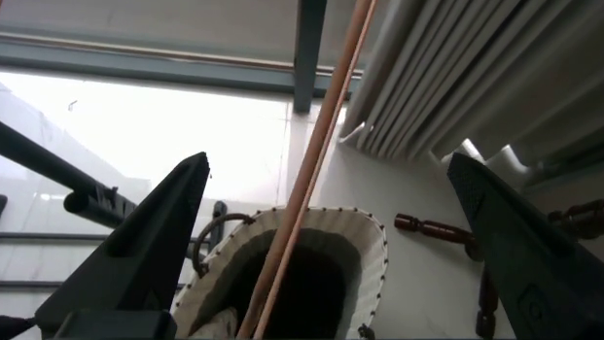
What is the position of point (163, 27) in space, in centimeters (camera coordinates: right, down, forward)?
(-48.3, -49.9, 108.9)

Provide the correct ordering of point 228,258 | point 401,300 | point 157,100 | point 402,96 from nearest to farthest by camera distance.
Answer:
1. point 228,258
2. point 402,96
3. point 401,300
4. point 157,100

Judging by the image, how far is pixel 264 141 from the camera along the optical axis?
3.859 ft

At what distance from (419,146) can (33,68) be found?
4.850 ft

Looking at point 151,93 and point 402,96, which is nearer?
point 402,96

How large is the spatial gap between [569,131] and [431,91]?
1.838 ft

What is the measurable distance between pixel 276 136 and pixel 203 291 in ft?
2.168

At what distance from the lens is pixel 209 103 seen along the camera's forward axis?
1.209 metres

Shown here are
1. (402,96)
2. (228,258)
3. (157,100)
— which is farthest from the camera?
(157,100)

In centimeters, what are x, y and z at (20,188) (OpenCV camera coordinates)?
(-95.1, 6.4, 104.7)

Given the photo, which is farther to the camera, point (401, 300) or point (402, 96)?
point (401, 300)

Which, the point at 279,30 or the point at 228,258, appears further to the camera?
the point at 279,30

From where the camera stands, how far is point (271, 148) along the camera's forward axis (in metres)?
1.170

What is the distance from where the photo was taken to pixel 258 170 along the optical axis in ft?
3.727

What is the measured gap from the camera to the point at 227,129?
1179mm

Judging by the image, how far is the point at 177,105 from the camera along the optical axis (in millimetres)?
1197

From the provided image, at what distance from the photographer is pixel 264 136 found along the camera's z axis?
1182 millimetres

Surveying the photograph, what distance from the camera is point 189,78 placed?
3.923 feet

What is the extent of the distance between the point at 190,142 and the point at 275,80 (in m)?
0.396

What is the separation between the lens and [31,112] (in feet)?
3.745

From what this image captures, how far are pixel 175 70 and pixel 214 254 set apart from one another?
85.3 cm

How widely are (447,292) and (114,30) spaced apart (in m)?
1.475

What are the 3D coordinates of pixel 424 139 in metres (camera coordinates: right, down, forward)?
(0.396, -0.099, 1.011)
